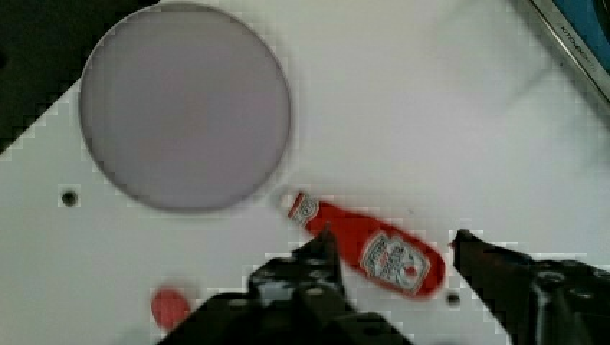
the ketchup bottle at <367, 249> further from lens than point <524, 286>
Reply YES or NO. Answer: YES.
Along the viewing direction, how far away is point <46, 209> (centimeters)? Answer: 51.5 centimeters.
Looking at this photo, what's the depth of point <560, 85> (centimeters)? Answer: 52.4 centimeters.
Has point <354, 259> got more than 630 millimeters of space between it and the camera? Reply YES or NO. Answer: NO.
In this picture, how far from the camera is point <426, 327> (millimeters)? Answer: 516 millimeters.
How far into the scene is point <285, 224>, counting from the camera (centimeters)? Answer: 52.0 centimeters.
